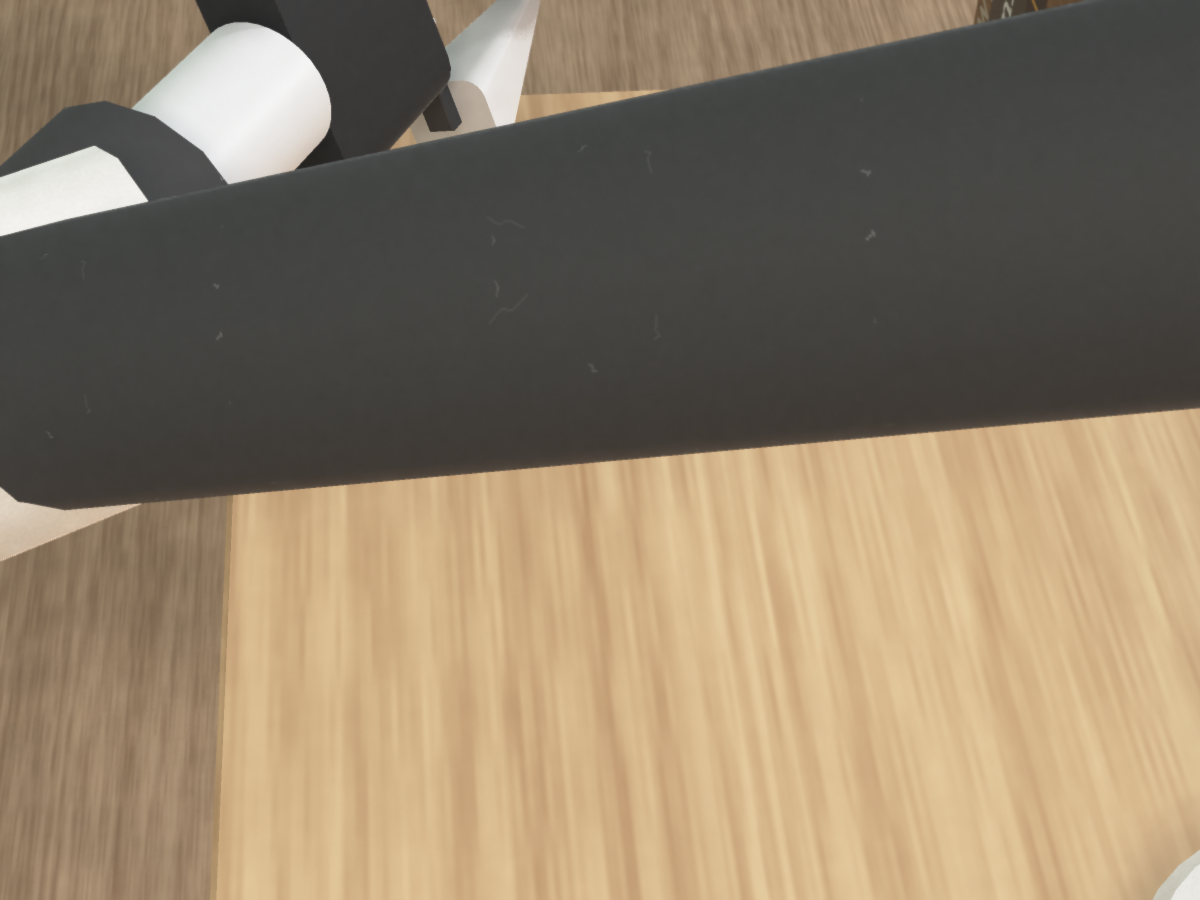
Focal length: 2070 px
Prompt: I'm wondering how far the surface at <0, 885> is from the surface at <266, 334>.
Response: ~1043 millimeters

Prompt: Identify the one closer to the camera: the surface at <483, 63> or the surface at <0, 885>.
Response: the surface at <483, 63>

Prompt: camera to the surface at <1181, 673> distance pls
Response: ~601 millimeters

Prompt: How far off is the surface at <266, 334> from whoever took this picture?
Response: ~379 millimeters

Prompt: I'm trying to figure out if the surface at <714, 421> or the surface at <448, 48> is closer to the camera. Which?
Response: the surface at <714, 421>

